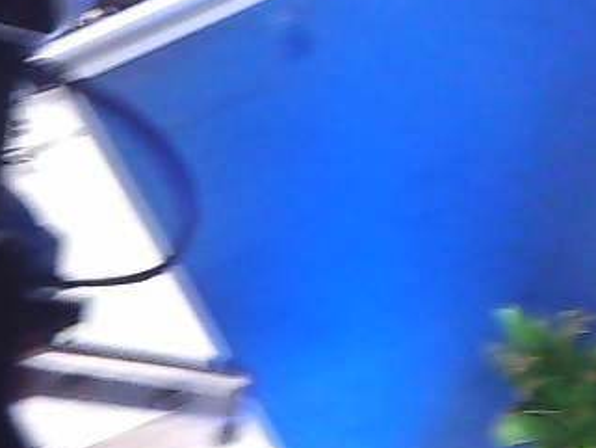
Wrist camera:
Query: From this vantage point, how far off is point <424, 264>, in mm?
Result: It's 531 mm away.
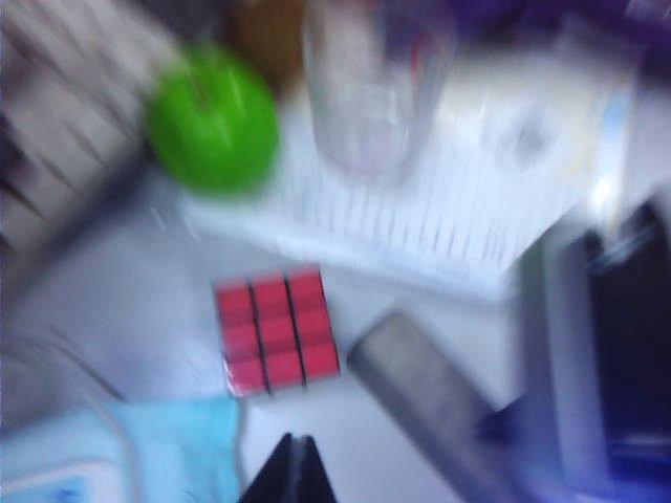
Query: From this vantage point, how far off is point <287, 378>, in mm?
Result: It's 242 mm away.
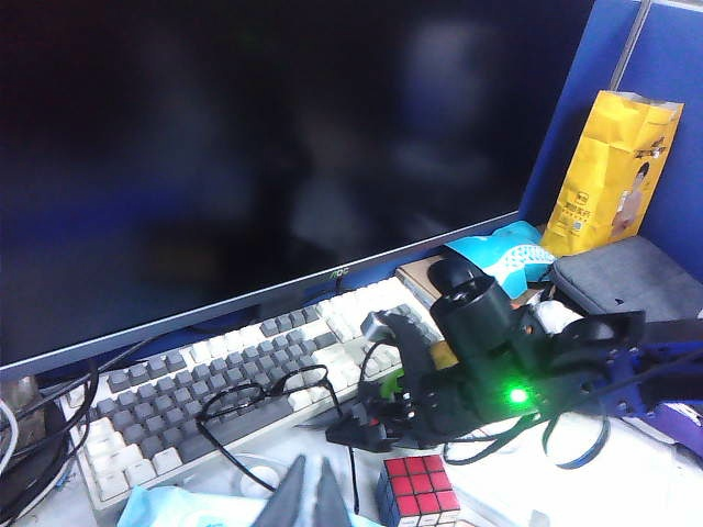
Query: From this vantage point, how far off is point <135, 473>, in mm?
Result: It's 452 mm away.
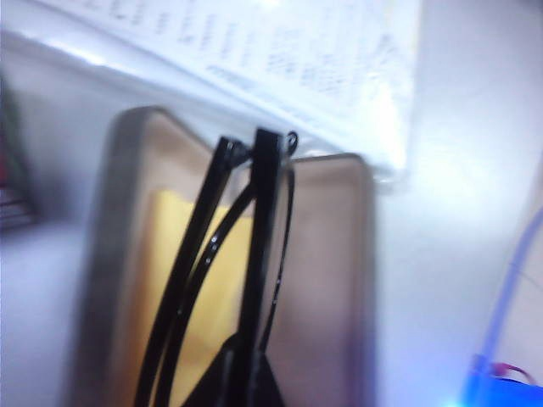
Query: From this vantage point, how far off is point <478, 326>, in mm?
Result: It's 229 mm away.
